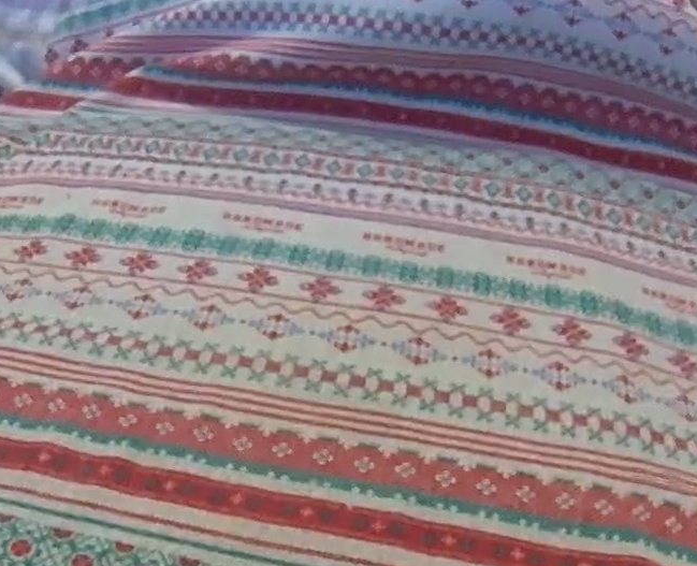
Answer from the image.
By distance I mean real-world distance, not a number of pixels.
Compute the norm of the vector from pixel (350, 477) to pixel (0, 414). 132 millimeters
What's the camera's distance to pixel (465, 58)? 421 millimeters
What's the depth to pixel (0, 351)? 274 millimeters
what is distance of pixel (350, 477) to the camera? 240 millimeters
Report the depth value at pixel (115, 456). 236 millimeters
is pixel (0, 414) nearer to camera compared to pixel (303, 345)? yes
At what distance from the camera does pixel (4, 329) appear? 286 millimeters
